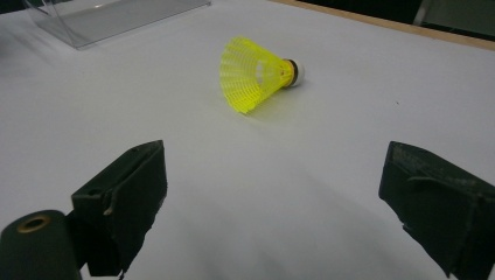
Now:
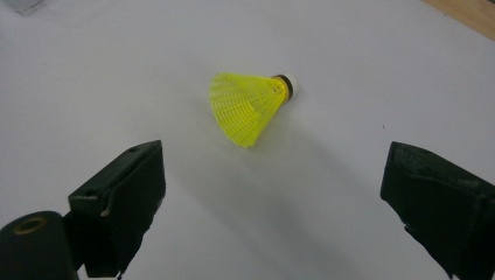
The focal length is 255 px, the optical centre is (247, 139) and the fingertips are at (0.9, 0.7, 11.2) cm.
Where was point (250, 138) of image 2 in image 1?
[251, 105]
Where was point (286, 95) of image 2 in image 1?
[291, 77]
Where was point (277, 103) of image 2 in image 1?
[281, 81]
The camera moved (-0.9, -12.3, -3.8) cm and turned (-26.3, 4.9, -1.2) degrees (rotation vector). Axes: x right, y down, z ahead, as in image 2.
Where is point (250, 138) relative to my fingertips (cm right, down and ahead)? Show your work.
Same point in image 1: (251, 105)
Lens distortion: small
With the camera's turn undone = (251, 105) rotated by (26.3, -4.9, 1.2) degrees = (230, -33)
Parallax in y = -33 - 138 = -171 px
Pixels from centre = -33 - 139 = -172 px
Depth = (focal length × move down - pixels from centre × move ahead) / parallax = (255 × (-12.3) - (-172) × (-3.8)) / (-171) = (-3136.5 - 653.6) / (-171) = -3790.1 / (-171) = 22.2 cm
Right of the camera = (x - centre x) × depth / focal length = (250 - 247) × 22.2 / 255 = 0.3 cm
Down from the camera = (y - centre y) × depth / focal length = (138 - 139) × 22.2 / 255 = -0.1 cm
Offset = (right, down, depth) - fingertips = (0.3, -0.1, 22.2) - (0.9, 0.7, 11.2) = (-0.6, -0.8, 11.0) cm
If I closed now, would that point be between the fingertips? no
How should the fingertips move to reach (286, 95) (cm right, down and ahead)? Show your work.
Same point in image 1: (291, 77)
Lens distortion: small
With the camera's turn undone = (291, 77) rotated by (26.3, -4.9, 1.2) degrees = (280, -72)
Parallax in y = -72 - 95 = -167 px
Pixels from centre = -72 - 139 = -211 px
Depth = (focal length × move down - pixels from centre × move ahead) / parallax = (255 × (-12.3) - (-211) × (-3.8)) / (-167) = (-3136.5 - 801.8) / (-167) = -3938.3 / (-167) = 23.6 cm
Right of the camera = (x - centre x) × depth / focal length = (286 - 247) × 23.6 / 255 = 3.6 cm
Down from the camera = (y - centre y) × depth / focal length = (95 - 139) × 23.6 / 255 = -4.1 cm
Offset = (right, down, depth) - fingertips = (3.6, -4.1, 23.6) - (0.9, 0.7, 11.2) = (2.7, -4.8, 12.4) cm
If I closed now, would that point be between the fingertips? no
